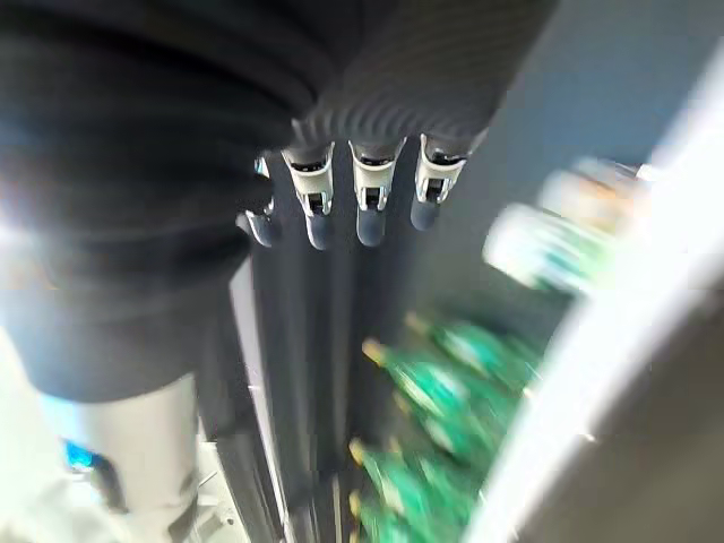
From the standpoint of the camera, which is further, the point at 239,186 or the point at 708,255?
the point at 708,255

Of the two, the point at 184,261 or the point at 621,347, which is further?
the point at 621,347

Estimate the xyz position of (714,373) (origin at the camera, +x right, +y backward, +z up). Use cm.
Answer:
(25.0, -23.7, -5.7)

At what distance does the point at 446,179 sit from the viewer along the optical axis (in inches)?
5.51

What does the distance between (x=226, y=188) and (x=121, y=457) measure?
0.253 ft

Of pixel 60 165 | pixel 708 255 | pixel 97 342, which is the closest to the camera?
pixel 60 165

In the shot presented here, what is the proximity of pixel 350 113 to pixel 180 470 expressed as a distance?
111 mm

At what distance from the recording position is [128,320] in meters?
0.066

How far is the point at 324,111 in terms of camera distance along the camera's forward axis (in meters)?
0.074

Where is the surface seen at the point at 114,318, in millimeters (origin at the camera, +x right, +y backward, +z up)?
(-41, -64, -5)

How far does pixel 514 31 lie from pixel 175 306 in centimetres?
7.7

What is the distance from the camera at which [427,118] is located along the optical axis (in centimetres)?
8.0

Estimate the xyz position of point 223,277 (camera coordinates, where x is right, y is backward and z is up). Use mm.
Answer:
(-25, -73, 2)

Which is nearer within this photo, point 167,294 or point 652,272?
point 167,294

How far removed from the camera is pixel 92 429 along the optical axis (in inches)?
3.23

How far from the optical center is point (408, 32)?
2.37 inches

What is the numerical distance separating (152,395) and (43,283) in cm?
3.5

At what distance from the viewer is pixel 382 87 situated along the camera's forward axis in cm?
7.1

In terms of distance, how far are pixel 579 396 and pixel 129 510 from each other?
29.6cm

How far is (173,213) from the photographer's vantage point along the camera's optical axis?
0.055m

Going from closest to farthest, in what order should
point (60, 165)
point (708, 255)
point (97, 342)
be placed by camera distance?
1. point (60, 165)
2. point (97, 342)
3. point (708, 255)

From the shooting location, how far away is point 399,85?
70 mm
